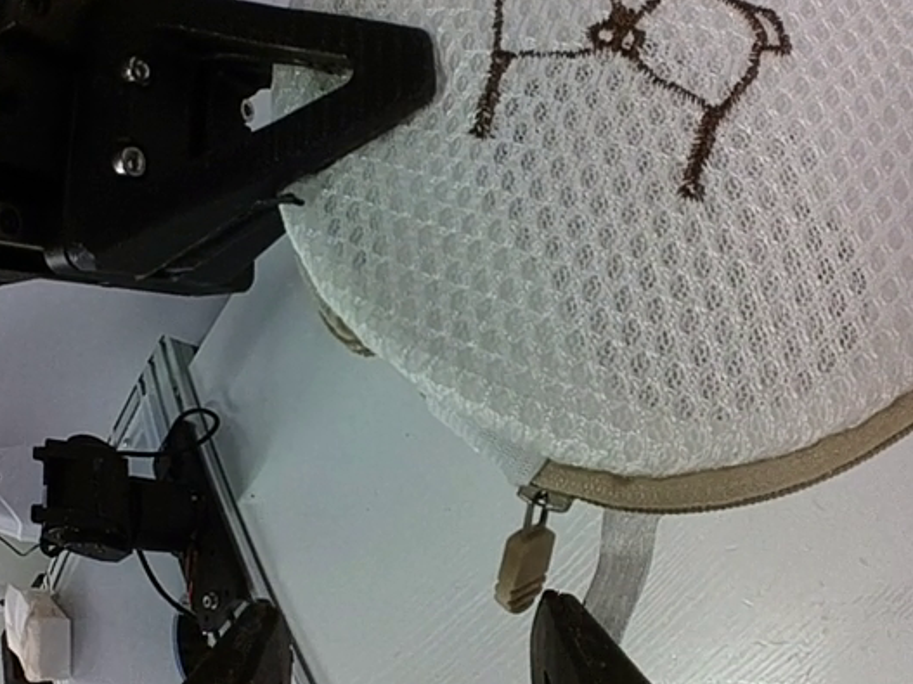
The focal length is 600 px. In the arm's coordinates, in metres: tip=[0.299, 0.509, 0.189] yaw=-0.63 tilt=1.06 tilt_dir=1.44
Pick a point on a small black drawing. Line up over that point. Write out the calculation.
Small black drawing: at (619, 12)
Where the gripper would land: (700, 573)
Error right in the picture ~ 0.060 m, ignoring height (the point only appears left of the landing spot because of the viewpoint)
Error up in the picture ~ 0.091 m
Picture right, in the arm's axes = (cos(yaw), sin(yaw)) = (cos(-0.63), sin(-0.63)) = (0.808, -0.589)
Picture up, in the arm's axes = (-sin(yaw), cos(yaw)) = (0.589, 0.808)
Move = error right * picture right + error up * picture up = 0.060 * (0.808, -0.589) + 0.091 * (0.589, 0.808) = (0.102, 0.038) m
Goal = tip + move = (0.299, 0.509) + (0.102, 0.038) = (0.401, 0.547) m
Length of the move = sqrt(0.102**2 + 0.038**2) = 0.109 m
Already lined up (within 0.02 m)? 0.109 >= 0.02, so no
